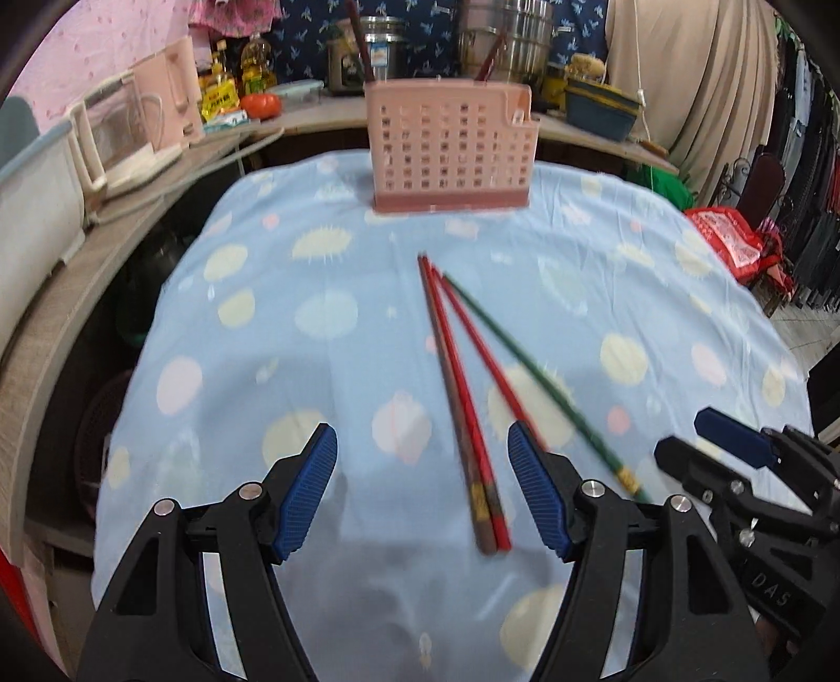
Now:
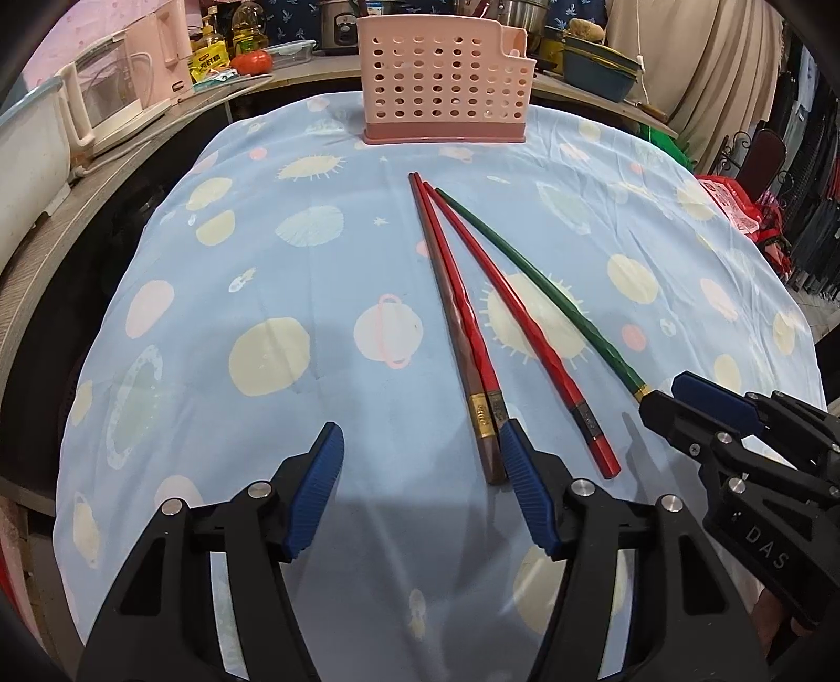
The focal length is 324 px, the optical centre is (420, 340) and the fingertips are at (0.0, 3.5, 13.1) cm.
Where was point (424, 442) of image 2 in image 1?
[432, 525]
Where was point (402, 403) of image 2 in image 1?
[414, 493]
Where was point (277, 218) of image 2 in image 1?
[294, 303]
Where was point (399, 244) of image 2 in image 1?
[409, 339]
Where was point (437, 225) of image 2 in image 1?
[444, 317]
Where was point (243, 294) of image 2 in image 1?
[269, 385]
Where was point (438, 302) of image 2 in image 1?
[445, 402]
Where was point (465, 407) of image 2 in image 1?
[466, 497]
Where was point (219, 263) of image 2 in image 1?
[243, 348]
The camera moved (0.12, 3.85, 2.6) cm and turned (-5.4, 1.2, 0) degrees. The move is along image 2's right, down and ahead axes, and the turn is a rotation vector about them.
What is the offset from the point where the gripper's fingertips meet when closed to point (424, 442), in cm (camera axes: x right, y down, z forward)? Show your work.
In image 1: (432, 525)
Lens distortion: too large to triangulate
Depth ≈ 13.2 cm
Right of the camera = (x - centre x) × depth / focal length = (424 - 420) × 13.2 / 324 = 0.2 cm
Down from the camera = (y - centre y) × depth / focal length = (442 - 340) × 13.2 / 324 = 4.2 cm
Offset = (right, down, depth) - fingertips = (0.2, 4.2, 13.2) - (0.0, 3.5, 13.1) = (0.2, 0.7, 0.1) cm
Would closing now pinch that exact spot? yes
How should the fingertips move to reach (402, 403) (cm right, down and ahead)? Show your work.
In image 1: (414, 493)
Lens distortion: too large to triangulate
Depth ≈ 14.2 cm
Right of the camera = (x - centre x) × depth / focal length = (402 - 420) × 14.2 / 324 = -0.8 cm
Down from the camera = (y - centre y) × depth / focal length = (403 - 340) × 14.2 / 324 = 2.8 cm
Offset = (right, down, depth) - fingertips = (-0.8, 2.8, 14.2) - (0.0, 3.5, 13.1) = (-0.8, -0.7, 1.1) cm
Would closing now pinch that exact spot? maybe
